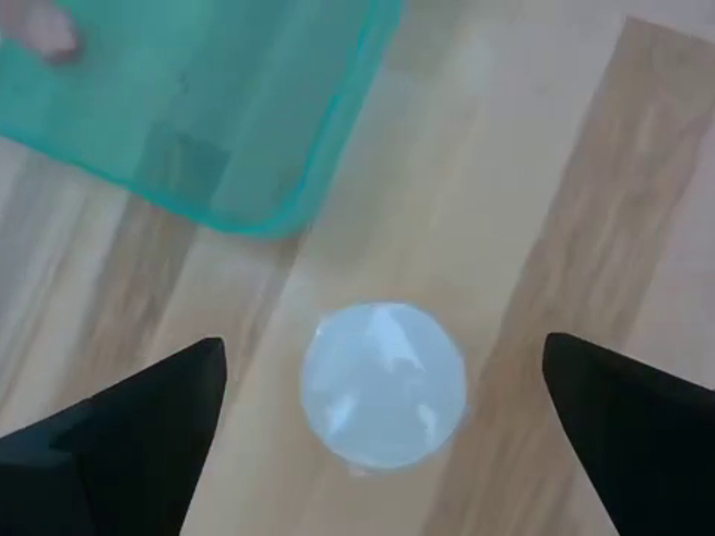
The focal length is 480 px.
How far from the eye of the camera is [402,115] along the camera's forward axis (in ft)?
0.68

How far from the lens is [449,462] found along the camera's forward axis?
194 millimetres

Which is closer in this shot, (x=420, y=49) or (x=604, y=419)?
(x=604, y=419)

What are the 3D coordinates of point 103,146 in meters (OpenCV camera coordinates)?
(-0.114, -0.054, 0.211)

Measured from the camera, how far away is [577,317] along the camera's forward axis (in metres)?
0.20

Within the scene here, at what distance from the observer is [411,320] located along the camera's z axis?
0.13 metres

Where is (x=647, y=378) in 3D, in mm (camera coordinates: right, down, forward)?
(48, 18, 81)

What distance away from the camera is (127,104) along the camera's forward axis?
0.21 meters

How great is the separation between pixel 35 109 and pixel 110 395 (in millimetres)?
200

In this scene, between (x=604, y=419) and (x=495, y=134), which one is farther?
(x=495, y=134)

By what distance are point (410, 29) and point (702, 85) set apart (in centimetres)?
12.1

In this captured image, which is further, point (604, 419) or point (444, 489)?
point (444, 489)

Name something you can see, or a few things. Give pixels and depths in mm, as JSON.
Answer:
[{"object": "white-capped bottle", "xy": [382, 386], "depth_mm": 134}, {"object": "light green tray", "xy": [142, 104], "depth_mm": 212}]

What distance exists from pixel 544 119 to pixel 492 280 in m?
0.07

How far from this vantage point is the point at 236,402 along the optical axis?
200 mm

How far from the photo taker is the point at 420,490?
19.4cm

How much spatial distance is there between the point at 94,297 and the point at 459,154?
6.66 inches

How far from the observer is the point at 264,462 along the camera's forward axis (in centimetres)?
19.8
